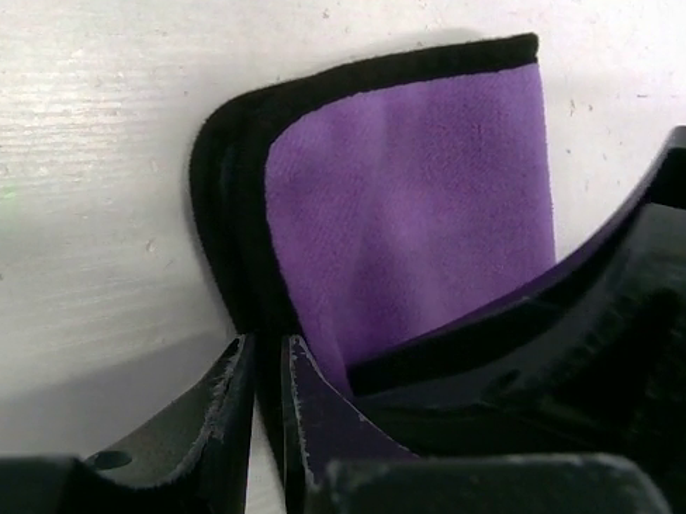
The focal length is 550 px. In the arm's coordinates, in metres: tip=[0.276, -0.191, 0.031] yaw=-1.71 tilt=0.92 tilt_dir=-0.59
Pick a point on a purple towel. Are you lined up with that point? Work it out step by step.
Purple towel: pixel (408, 191)
Spot straight below the gripper: (243, 333)
Offset right in the picture ≈ 0.061 m
Offset up in the picture ≈ 0.045 m
Picture right, in the arm's axes = (cos(yaw), sin(yaw)) = (cos(-1.71), sin(-1.71)) = (-0.139, -0.990)
Picture up, in the arm's axes = (-sin(yaw), cos(yaw)) = (0.990, -0.139)
Move = offset right × picture right + offset up × picture up = 0.061 × (-0.139, -0.990) + 0.045 × (0.990, -0.139) = (0.036, -0.067) m
Target = tip + move = (0.276, -0.191) + (0.036, -0.067) = (0.312, -0.258) m
Distance to move = √(0.036² + (-0.067)²) = 0.076 m
Lined up (within 0.02 m)? 0.076 ≥ 0.02, so no
